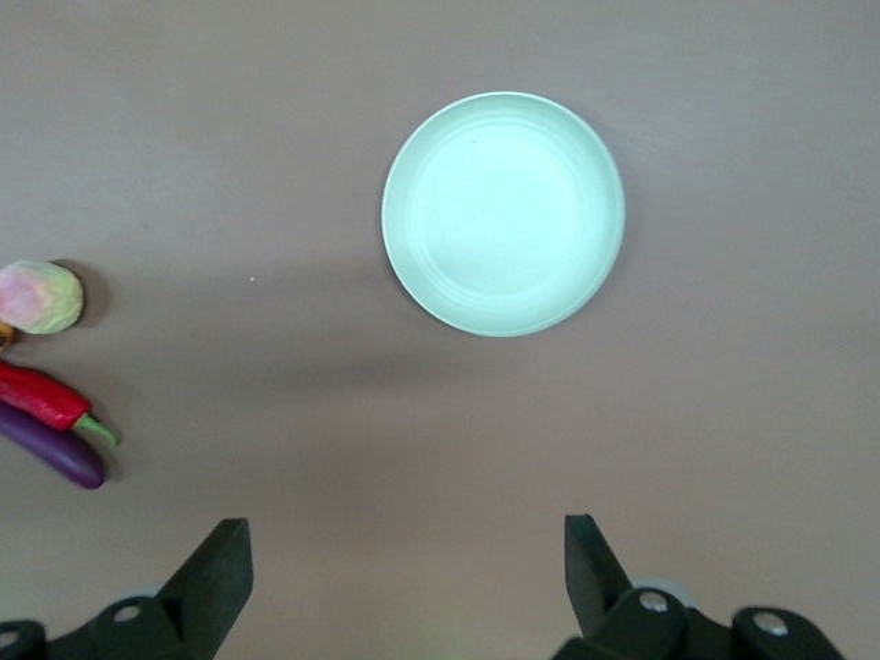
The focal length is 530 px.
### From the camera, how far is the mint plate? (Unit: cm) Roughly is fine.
52

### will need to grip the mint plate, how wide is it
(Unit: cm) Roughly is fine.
23

